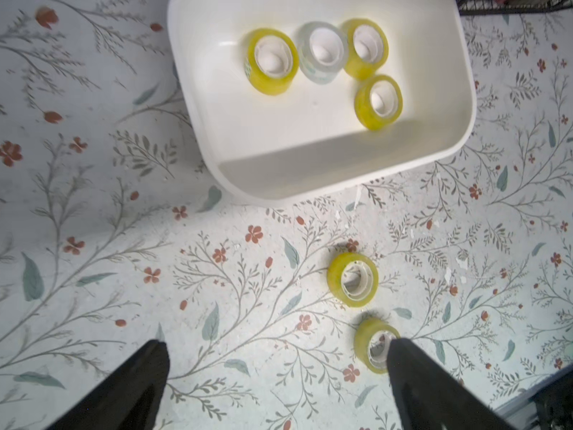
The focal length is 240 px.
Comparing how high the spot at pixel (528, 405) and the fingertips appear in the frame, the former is lower.
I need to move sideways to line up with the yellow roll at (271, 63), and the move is 0.3 cm left.
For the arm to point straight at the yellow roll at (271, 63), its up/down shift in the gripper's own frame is 10.5 cm up.
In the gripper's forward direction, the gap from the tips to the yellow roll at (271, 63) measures 20.8 cm.
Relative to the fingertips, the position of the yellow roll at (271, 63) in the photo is higher.
